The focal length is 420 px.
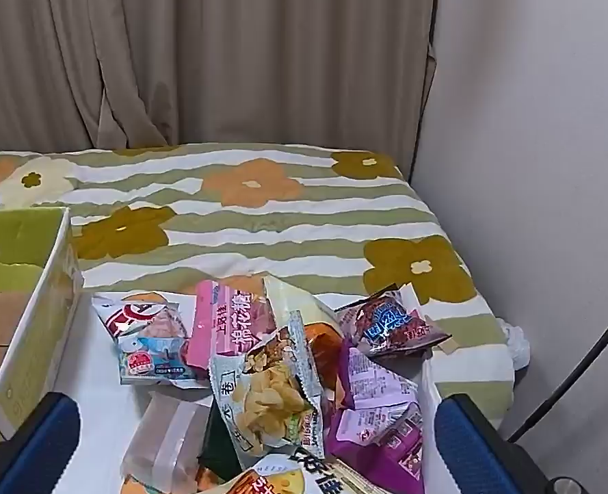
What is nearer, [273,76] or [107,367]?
[107,367]

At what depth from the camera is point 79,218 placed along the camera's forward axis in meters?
1.034

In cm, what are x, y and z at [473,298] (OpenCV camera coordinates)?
(37.7, 10.8, 87.2)

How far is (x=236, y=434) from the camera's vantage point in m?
0.323

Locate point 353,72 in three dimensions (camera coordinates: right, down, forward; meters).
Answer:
(0.209, -0.685, 1.546)

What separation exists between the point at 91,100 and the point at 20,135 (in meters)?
0.406

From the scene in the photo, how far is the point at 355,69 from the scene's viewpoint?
153.8 cm

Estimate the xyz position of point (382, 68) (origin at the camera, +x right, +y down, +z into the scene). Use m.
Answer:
(0.315, -0.686, 1.497)

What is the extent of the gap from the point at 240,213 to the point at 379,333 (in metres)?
0.723

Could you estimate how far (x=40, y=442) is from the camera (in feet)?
0.255

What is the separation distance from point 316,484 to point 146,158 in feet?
4.142

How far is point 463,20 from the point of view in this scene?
119.8cm

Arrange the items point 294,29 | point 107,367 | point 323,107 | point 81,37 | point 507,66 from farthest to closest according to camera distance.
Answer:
point 323,107
point 294,29
point 81,37
point 507,66
point 107,367

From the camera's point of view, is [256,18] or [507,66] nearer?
[507,66]

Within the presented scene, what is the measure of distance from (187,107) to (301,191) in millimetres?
621

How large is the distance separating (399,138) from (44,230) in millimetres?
1415

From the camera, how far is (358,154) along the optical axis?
1.520m

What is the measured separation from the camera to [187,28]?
4.315ft

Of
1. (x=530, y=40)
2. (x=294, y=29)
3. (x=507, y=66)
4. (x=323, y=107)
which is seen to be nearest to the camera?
(x=530, y=40)

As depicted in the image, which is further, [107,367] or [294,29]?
[294,29]

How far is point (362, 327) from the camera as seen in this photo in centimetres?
47.3

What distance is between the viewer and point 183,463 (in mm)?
324

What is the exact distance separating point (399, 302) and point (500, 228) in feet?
2.474
